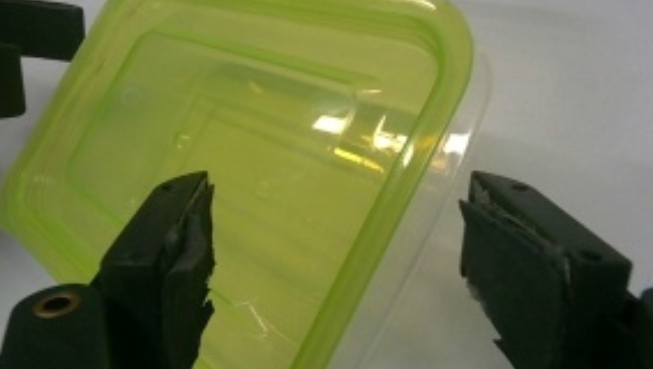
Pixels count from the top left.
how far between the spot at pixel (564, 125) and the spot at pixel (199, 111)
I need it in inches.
~6in
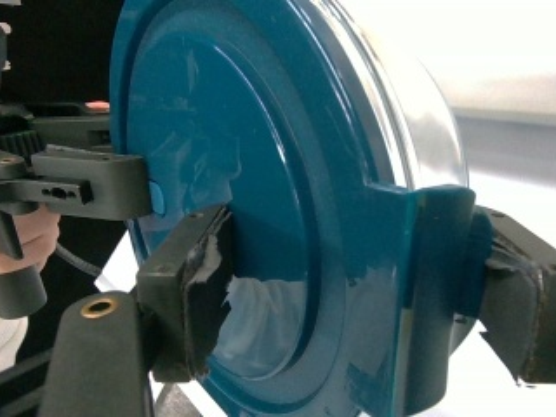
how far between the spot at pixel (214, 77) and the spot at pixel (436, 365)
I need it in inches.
~3in
